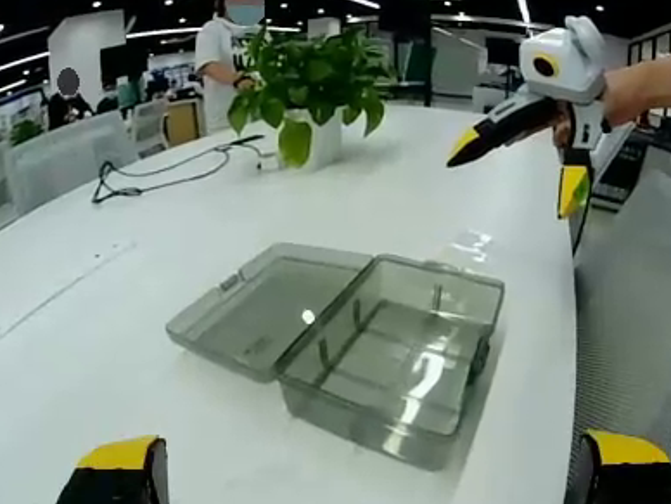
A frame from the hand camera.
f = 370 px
(1) Any idea how far the point at column 106, row 482 is from the point at column 177, row 385? Answer in m.
Solution: About 0.21 m.
(2) Tell me the depth offset from the point at column 182, row 440 to the point at column 177, row 385. Answer in m.
Solution: About 0.04 m.
(3) Taking depth into account, what's the distance between the point at column 182, row 440 and the point at column 322, row 2? Answer in m.
Solution: About 6.03 m.
(4) Along the viewing direction, how far away is the point at column 213, row 78? Answer in m.
Solution: About 1.44 m.
(5) What's the depth of the point at column 106, row 482 in this frame? Answer in m.
Solution: About 0.06 m.
(6) What's the range from the camera to the point at column 322, row 2? Answer in m.
Solution: About 4.71 m.
(7) Tell me: the point at column 618, row 194 or the point at column 237, row 33, which is nearer the camera?
Solution: The point at column 237, row 33.
